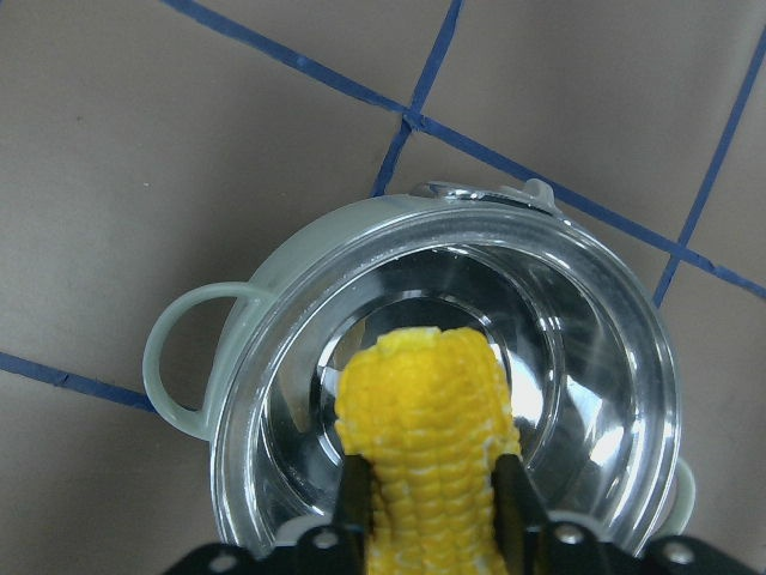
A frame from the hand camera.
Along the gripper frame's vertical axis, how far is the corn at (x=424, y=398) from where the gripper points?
Up: 0.9in.
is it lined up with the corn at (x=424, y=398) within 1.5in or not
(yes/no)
Yes.
